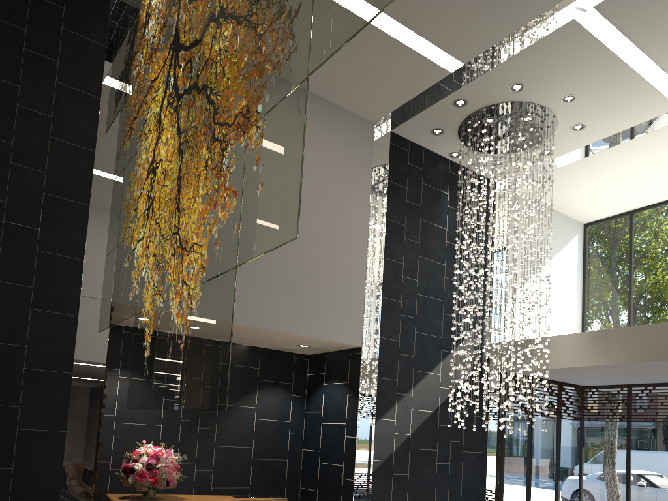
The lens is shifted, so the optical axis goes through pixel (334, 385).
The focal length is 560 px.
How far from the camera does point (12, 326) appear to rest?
513 centimetres

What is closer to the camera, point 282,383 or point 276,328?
point 276,328

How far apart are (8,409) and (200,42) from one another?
3732 mm

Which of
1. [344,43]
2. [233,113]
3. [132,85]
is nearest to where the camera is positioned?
[344,43]

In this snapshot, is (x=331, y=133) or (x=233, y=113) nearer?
(x=233, y=113)

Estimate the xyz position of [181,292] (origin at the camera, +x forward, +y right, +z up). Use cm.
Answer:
(271, -73, 45)

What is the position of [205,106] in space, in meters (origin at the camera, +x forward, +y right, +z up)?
(2.71, -0.62, 1.34)

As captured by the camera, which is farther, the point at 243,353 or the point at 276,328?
the point at 243,353

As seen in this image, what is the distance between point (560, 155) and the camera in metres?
8.35

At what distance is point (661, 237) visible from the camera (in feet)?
31.6

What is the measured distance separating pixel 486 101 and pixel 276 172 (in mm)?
6238

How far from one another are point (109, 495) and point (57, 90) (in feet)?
14.1

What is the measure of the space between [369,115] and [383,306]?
258 cm

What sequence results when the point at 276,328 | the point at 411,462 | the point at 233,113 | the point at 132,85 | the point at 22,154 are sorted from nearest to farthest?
the point at 233,113 < the point at 132,85 < the point at 22,154 < the point at 276,328 < the point at 411,462

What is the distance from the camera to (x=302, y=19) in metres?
1.99

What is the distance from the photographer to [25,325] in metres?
5.19

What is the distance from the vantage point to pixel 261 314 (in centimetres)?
663

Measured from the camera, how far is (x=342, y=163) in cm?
743

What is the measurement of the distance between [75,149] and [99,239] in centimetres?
88

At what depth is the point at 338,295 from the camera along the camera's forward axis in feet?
24.0

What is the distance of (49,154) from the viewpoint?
5366 millimetres

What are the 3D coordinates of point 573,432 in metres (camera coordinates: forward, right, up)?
(10.31, 4.38, -0.86)

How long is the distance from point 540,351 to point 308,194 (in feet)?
14.0
